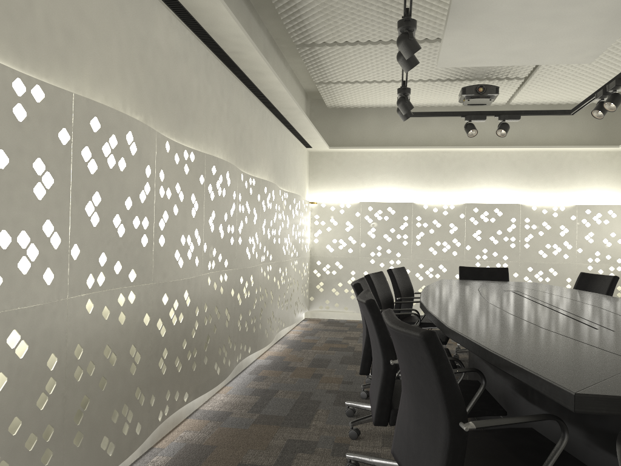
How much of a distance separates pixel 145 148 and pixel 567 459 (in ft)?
5.95

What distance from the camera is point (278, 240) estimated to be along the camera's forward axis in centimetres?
468

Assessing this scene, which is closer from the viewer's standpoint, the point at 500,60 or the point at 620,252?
the point at 500,60

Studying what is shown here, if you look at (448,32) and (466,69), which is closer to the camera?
(448,32)

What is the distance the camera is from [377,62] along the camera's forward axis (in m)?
4.61

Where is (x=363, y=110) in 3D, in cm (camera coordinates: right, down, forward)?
(64, -148, 647)

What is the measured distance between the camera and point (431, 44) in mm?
4187

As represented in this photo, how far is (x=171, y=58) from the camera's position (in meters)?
2.58

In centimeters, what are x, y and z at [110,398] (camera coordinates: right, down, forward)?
(-73, 60, 196)

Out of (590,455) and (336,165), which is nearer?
(590,455)

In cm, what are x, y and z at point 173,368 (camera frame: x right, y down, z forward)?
(-65, 64, 254)

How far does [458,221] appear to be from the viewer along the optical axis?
6.14 meters

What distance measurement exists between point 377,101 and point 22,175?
16.0 ft

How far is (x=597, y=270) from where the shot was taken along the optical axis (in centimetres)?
591

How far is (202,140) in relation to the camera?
3.01 metres

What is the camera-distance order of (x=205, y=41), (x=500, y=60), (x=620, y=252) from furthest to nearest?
(x=620, y=252), (x=500, y=60), (x=205, y=41)

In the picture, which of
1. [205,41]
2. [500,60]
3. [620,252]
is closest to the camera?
[205,41]

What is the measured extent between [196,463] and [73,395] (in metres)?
0.76

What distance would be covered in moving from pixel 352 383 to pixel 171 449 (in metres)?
1.49

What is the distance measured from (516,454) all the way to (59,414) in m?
1.36

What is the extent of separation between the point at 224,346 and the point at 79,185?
1739 millimetres

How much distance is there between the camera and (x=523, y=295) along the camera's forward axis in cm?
324

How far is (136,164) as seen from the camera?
211 centimetres
